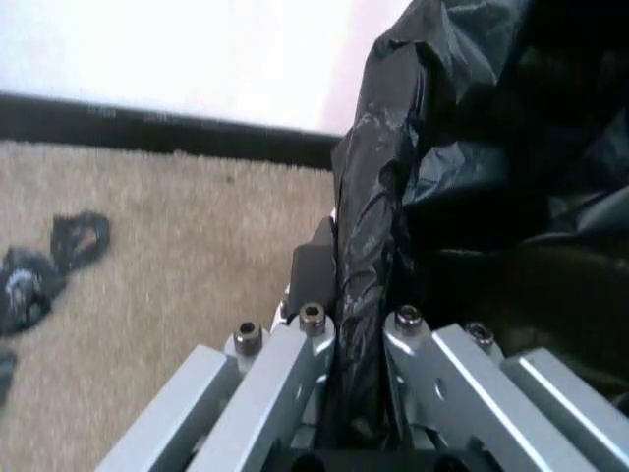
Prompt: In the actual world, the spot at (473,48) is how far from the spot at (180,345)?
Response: roughly 34.3 centimetres

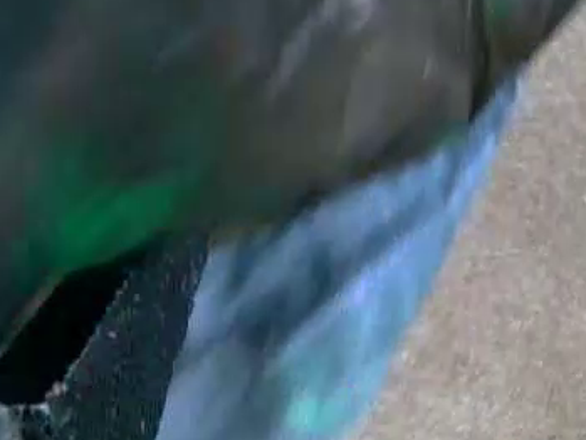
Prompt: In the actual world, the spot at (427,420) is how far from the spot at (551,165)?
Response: roughly 18.1 centimetres

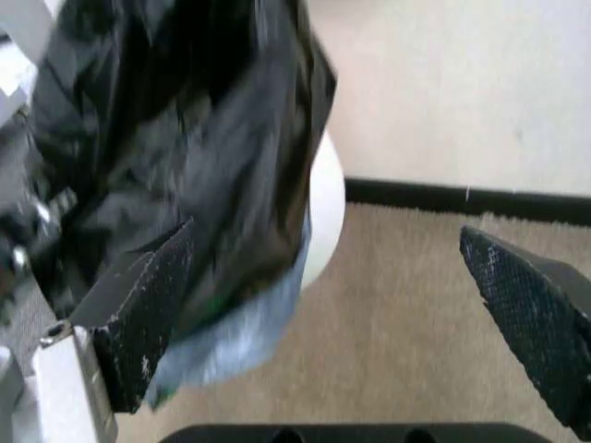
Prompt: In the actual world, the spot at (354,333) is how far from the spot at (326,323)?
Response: roughly 5.1 centimetres

